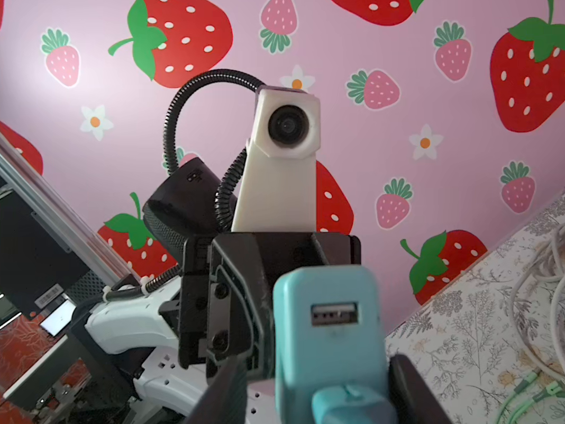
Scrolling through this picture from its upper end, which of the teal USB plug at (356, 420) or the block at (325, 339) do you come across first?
the block
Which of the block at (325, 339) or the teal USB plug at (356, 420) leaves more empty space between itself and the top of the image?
the teal USB plug
